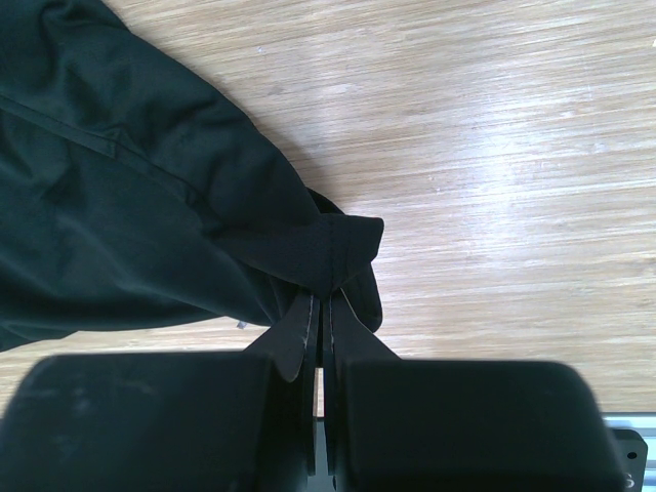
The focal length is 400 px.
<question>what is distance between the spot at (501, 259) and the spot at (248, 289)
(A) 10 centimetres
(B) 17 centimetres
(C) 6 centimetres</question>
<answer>B</answer>
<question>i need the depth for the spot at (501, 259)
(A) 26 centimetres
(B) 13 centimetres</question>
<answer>A</answer>
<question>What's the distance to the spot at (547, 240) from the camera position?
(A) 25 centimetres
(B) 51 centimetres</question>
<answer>A</answer>
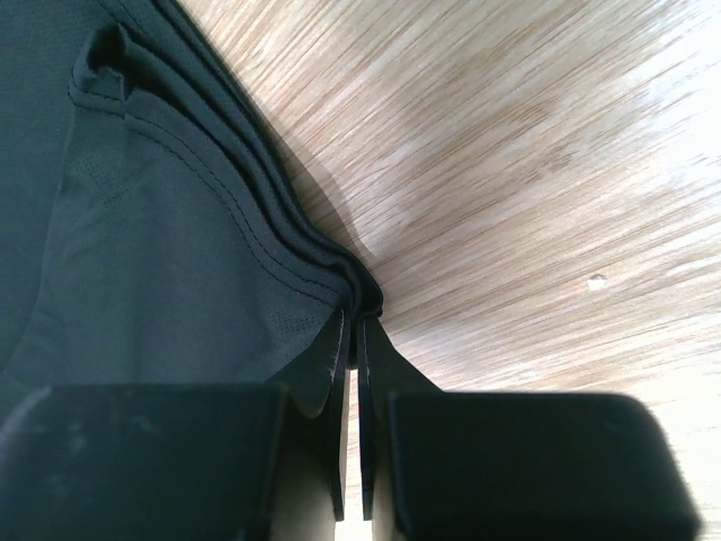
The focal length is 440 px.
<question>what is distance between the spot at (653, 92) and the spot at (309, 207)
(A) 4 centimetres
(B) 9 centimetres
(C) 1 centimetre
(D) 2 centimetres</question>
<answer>B</answer>
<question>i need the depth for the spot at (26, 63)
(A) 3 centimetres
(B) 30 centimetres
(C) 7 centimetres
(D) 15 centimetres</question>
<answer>D</answer>
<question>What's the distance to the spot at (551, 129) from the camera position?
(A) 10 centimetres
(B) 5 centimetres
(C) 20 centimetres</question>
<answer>A</answer>
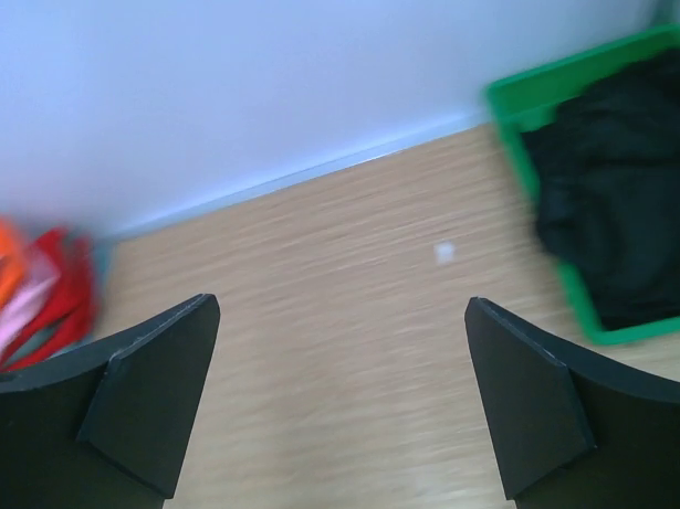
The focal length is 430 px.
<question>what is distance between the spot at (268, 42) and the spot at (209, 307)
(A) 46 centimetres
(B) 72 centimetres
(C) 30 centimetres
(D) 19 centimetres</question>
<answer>A</answer>
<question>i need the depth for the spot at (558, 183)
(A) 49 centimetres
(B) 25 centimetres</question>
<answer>A</answer>
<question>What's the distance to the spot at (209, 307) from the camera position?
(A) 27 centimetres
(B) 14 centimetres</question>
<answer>B</answer>
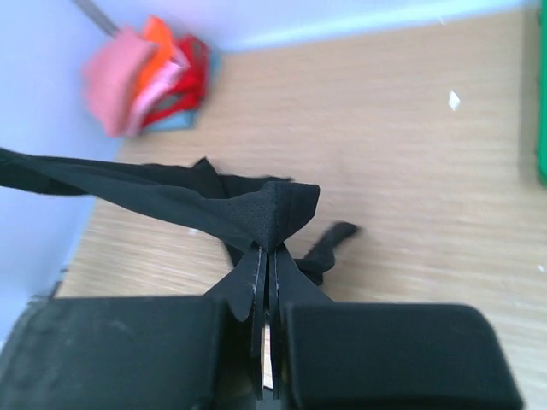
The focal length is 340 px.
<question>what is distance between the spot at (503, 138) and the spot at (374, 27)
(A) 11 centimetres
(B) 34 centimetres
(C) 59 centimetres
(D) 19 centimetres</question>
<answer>B</answer>
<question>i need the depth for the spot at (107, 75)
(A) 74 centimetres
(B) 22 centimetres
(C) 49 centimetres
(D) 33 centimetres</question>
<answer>A</answer>
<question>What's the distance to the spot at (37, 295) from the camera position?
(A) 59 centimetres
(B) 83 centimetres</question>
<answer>B</answer>
